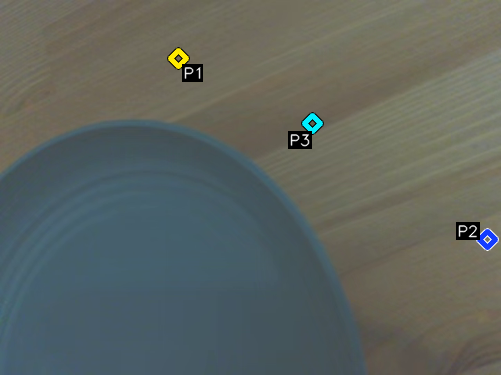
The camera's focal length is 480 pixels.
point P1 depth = 0.230 m
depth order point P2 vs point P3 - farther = point P3
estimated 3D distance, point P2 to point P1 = 0.154 m
